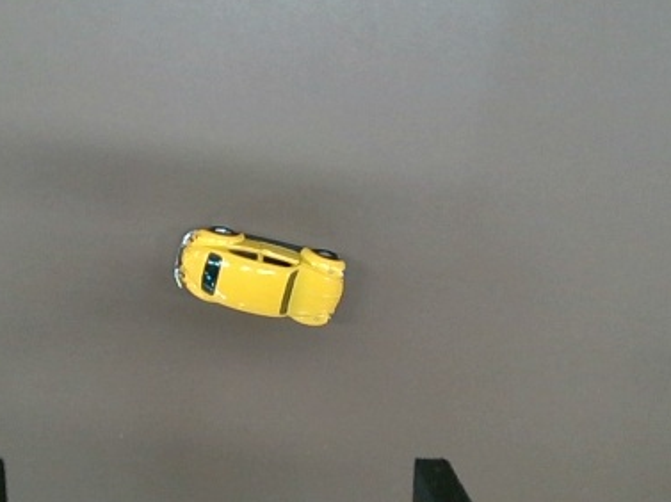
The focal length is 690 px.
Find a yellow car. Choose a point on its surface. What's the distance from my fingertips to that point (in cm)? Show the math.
Where the fingertips would meet: pixel (213, 471), depth: about 16.4 cm
Yellow car: pixel (244, 273), depth: about 42.4 cm
Forward = object depth - fingertip depth = 42.4 - 16.4 = 26.0 cm
Right of the fingertips: about 0.3 cm
Down from the fingertips: about -2.4 cm
Distance = sqrt(forward^2 + right^2 + down^2) = sqrt(26.0^2 + 0.3^2 + (-2.4)^2) = 26.1 cm
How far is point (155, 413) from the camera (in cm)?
48.3
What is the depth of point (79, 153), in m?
0.44
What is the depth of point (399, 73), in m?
0.43
